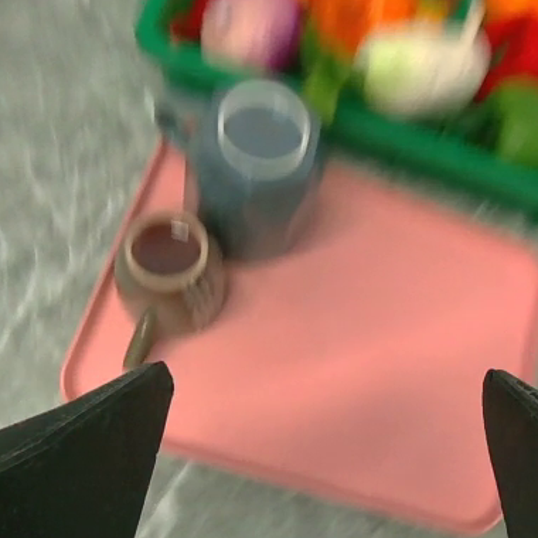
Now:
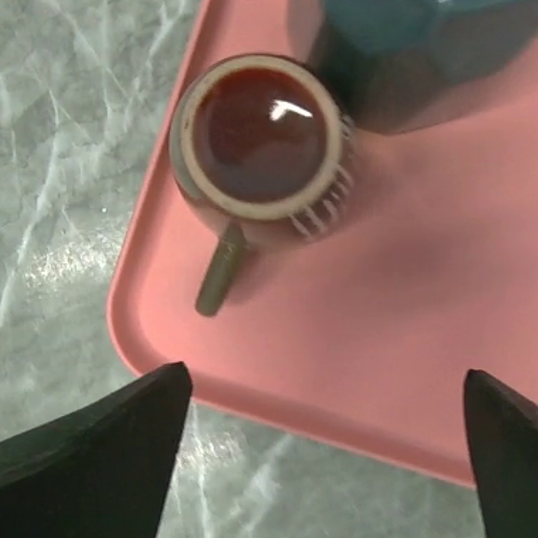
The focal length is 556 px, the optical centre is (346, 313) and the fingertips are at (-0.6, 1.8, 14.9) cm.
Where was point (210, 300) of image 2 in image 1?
[132, 357]
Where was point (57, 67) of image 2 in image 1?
[40, 234]
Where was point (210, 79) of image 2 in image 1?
[141, 223]
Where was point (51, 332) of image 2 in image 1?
[15, 398]
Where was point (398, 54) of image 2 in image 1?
[237, 211]
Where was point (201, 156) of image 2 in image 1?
[135, 256]
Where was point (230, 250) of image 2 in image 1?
[147, 320]
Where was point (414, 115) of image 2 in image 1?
[255, 246]
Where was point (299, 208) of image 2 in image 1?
[186, 282]
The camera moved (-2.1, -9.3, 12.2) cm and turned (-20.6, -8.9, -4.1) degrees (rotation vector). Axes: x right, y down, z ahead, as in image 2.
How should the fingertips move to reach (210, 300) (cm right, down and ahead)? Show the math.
In image 1: (132, 357)
Lens distortion: small
With the camera's turn undone = (132, 357) rotated by (20.6, 8.9, 4.1) degrees = (225, 143)
Parallax in y = 143 - 300 = -157 px
Pixels from centre = 143 - 313 = -170 px
Depth = (focal length * move down - pixels from centre * move ahead) / parallax = (556 * (-9.3) - (-170) * 12.2) / (-157) = (-5170.8 - (-2074)) / (-157) = -3096.8 / (-157) = 19.7 cm
Right of the camera = (x - centre x) * depth / focal length = (210 - 346) * 19.7 / 556 = -4.8 cm
Down from the camera = (y - centre y) * depth / focal length = (300 - 313) * 19.7 / 556 = -0.5 cm
Offset = (right, down, depth) - fingertips = (-4.8, -0.5, 19.7) - (-0.6, 1.8, 14.9) = (-4.2, -2.3, 4.8) cm
Between the fingers? no
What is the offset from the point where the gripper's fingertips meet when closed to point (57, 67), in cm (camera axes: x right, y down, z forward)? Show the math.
In image 1: (40, 234)
Lens distortion: small
With the camera's turn undone = (40, 234) rotated by (20.6, 8.9, 4.1) degrees = (128, 2)
Parallax in x = 128 - 57 = 71 px
Pixels from centre = 128 - 346 = -218 px
Depth = (focal length * move right - pixels from centre * move ahead) / parallax = (556 * (-2.1) - (-218) * 12.2) / 71 = (-1167.6 - (-2659.6)) / 71 = 1492 / 71 = 21.0 cm
Right of the camera ≈ -11.1 cm
Down from the camera ≈ -9.4 cm
Offset = (right, down, depth) - fingertips = (-11.1, -9.4, 21.0) - (-0.6, 1.8, 14.9) = (-10.5, -11.2, 6.1) cm
Between the fingers? no
